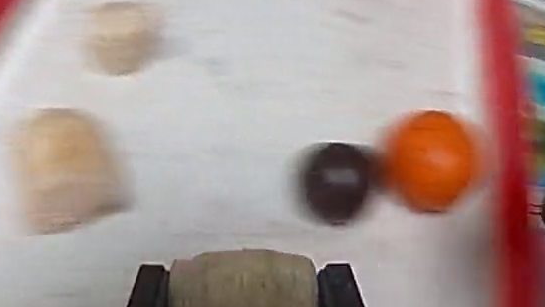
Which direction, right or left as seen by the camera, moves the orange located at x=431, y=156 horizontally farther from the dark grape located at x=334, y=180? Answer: right
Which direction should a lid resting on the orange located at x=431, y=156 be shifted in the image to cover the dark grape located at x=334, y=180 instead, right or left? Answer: left
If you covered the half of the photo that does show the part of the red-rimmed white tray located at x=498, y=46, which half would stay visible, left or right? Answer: left
